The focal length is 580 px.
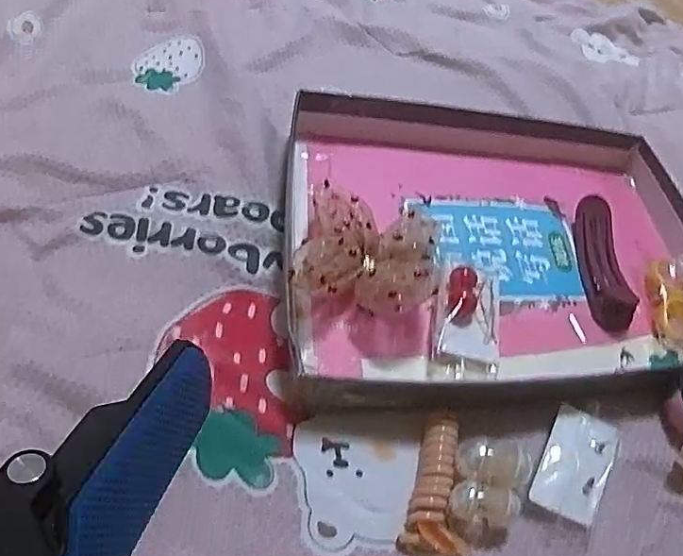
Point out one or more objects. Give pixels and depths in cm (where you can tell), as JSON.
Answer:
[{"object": "earring card", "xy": [576, 466], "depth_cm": 28.0}, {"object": "pink bedspread", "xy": [1, 174], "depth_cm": 34.1}, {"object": "dotted mesh bow", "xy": [364, 259]}, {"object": "tray", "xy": [637, 215], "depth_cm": 43.5}, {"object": "dark red hair clip", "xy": [605, 263], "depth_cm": 38.0}, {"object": "orange coil hair tie", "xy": [435, 485]}]

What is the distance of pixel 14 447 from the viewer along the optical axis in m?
0.248

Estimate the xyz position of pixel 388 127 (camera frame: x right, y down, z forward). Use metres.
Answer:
(0.034, -0.113, 0.429)

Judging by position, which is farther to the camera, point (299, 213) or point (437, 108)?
point (437, 108)

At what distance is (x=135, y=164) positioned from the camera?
37.0 cm

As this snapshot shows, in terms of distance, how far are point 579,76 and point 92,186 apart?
0.474 metres

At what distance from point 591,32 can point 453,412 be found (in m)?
0.544

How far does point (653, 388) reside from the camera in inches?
12.57

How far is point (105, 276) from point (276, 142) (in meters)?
0.156

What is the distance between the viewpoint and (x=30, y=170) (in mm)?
348

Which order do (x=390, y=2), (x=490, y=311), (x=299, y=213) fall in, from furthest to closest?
(x=390, y=2) > (x=299, y=213) > (x=490, y=311)

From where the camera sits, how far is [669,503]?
27.8 centimetres

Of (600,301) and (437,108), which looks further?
(437,108)

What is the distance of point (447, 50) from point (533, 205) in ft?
0.653

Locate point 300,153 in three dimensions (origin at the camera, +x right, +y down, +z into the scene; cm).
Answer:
(-3.1, -8.9, 41.4)

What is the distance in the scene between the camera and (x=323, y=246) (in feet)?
1.061

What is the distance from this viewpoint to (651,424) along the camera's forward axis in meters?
0.312

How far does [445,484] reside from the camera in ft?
0.867
